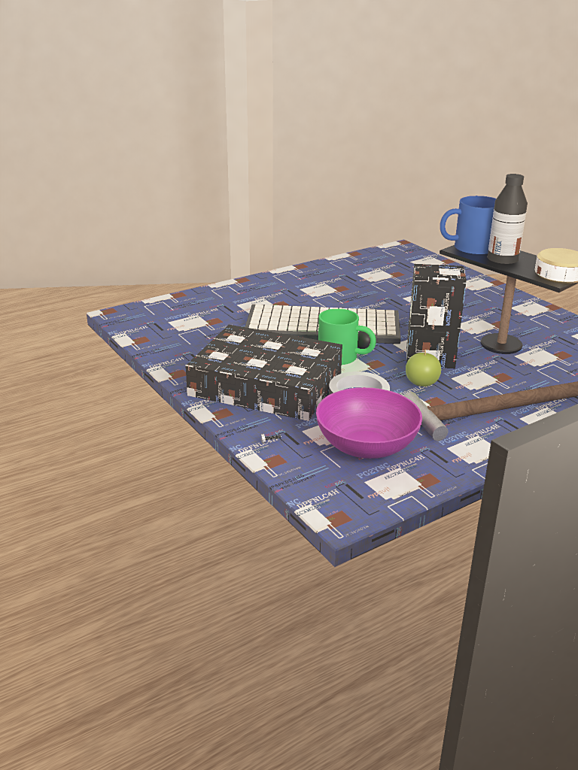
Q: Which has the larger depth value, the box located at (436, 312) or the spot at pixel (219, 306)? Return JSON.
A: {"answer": "spot at pixel (219, 306)"}
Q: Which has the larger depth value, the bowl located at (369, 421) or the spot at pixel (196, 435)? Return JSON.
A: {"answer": "spot at pixel (196, 435)"}
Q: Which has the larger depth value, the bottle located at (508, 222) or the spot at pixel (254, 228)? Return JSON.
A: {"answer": "spot at pixel (254, 228)"}
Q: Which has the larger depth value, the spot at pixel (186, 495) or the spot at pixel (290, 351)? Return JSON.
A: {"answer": "spot at pixel (186, 495)"}
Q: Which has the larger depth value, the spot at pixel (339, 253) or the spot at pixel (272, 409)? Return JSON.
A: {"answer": "spot at pixel (339, 253)"}
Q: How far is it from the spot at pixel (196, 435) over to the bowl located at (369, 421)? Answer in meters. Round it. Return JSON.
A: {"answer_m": 1.4}
